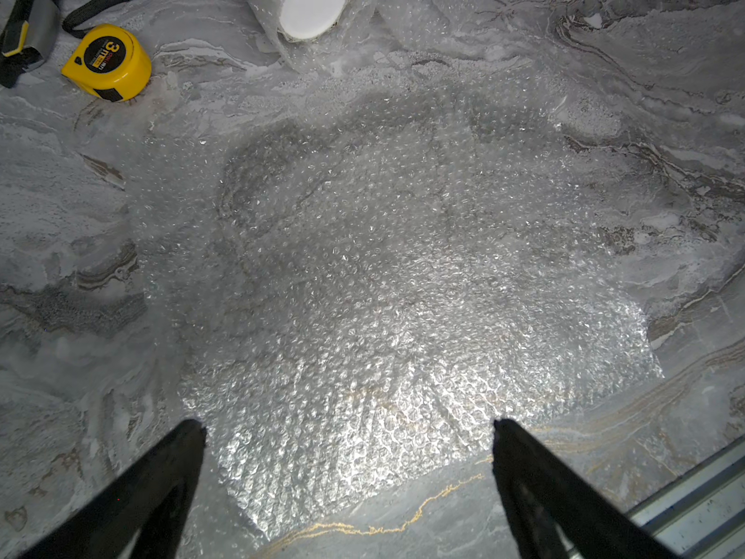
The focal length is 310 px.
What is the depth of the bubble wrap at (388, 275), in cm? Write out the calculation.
Physical span ≈ 40.8 cm
Edge pixels: (176, 350), (603, 201)
Apparent span = √((603 − 176)² + (350 − 201)²) = 452 px
Distance = focal length × physical span ÷ apparent span = 310 × 40.8 ÷ 452 = 28.0 cm
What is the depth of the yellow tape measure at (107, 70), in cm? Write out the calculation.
Physical span ≈ 5.9 cm
Edge pixels: (91, 94), (132, 35)
Apparent span = √((132 − 91)² + (94 − 35)²) = 72 px
Distance = focal length × physical span ÷ apparent span = 310 × 5.9 ÷ 72 = 25.4 cm
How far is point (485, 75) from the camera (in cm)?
32.1
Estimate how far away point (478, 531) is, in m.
0.243
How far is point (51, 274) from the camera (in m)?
0.255
